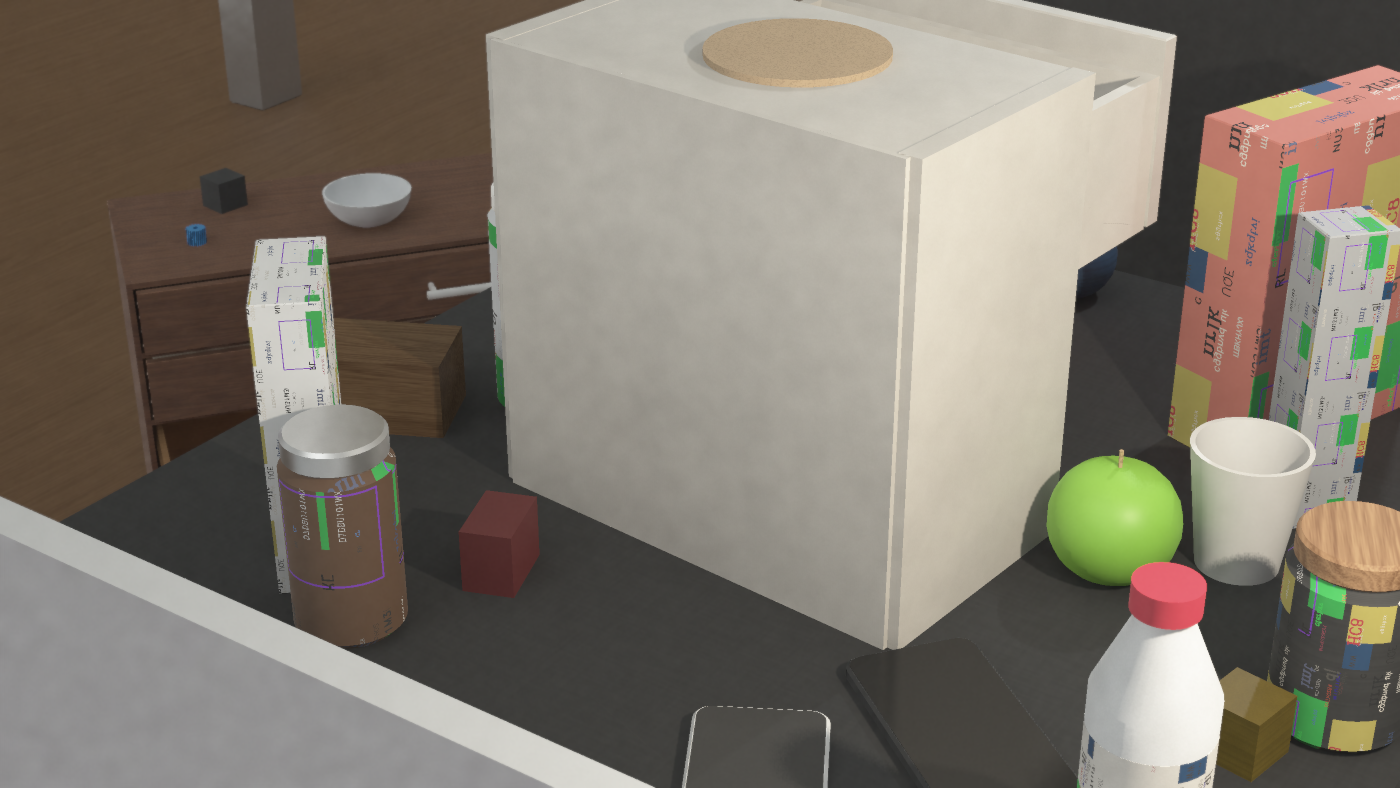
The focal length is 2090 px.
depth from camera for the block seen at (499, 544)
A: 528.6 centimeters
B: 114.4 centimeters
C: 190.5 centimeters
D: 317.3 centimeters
B
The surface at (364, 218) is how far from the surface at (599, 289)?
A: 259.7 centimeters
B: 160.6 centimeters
B
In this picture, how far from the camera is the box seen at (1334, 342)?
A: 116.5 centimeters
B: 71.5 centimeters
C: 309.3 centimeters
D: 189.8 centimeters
A
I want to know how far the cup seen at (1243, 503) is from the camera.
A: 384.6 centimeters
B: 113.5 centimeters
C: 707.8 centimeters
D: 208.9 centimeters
B
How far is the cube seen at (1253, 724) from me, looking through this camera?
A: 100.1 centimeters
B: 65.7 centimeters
A
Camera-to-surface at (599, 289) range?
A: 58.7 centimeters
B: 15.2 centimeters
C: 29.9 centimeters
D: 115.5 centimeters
D
